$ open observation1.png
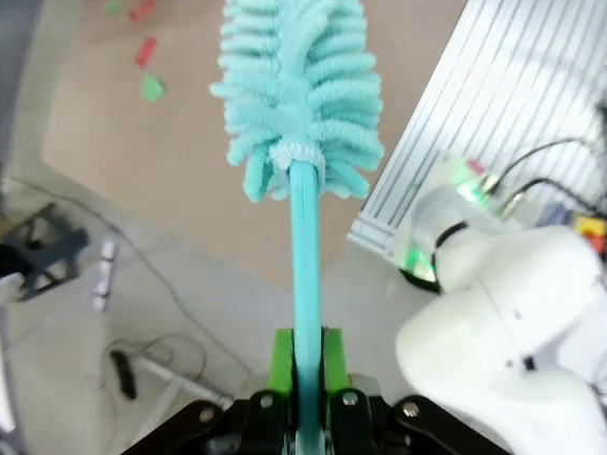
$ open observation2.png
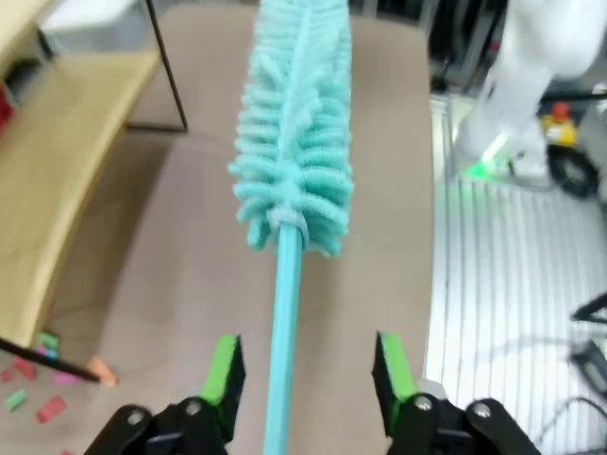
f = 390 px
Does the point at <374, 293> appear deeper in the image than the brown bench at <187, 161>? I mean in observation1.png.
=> Yes.
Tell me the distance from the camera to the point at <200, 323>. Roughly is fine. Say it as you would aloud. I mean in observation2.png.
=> Four hundred fifty-eight millimetres.
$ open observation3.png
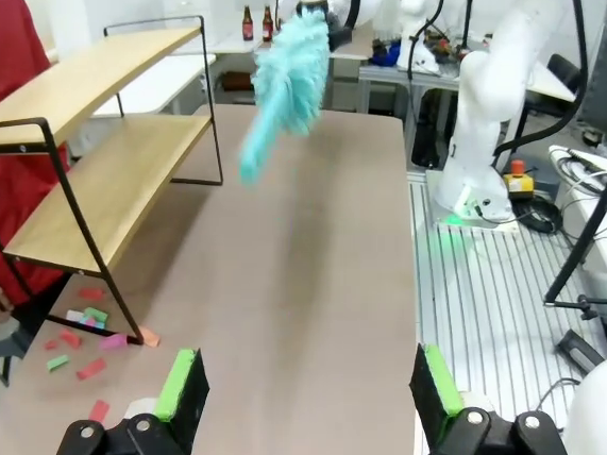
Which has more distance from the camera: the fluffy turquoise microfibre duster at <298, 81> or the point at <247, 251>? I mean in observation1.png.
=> The point at <247, 251>.
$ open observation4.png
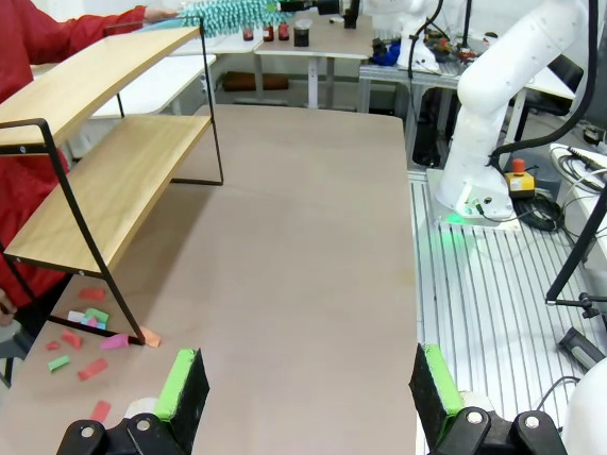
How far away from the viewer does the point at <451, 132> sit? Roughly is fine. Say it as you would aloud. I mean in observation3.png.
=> Two thousand four hundred forty-one millimetres.
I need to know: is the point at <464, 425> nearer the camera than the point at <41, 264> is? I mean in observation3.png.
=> Yes.
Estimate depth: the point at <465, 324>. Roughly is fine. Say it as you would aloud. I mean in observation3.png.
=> Seven hundred seventeen millimetres.
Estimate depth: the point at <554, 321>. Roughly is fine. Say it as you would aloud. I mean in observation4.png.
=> Seven hundred three millimetres.
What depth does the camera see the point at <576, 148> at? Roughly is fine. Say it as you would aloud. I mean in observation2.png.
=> Seven hundred eighty-five millimetres.
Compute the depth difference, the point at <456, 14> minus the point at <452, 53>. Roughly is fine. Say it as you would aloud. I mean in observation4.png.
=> Five hundred seventy-nine millimetres.
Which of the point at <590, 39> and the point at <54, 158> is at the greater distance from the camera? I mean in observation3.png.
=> The point at <590, 39>.
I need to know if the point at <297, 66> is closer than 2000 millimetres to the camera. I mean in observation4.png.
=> No.
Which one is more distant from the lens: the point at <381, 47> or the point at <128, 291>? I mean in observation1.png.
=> The point at <128, 291>.
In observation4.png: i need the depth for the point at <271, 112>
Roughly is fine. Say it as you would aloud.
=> One thousand eighty-two millimetres.
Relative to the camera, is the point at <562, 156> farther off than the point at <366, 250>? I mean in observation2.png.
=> Yes.
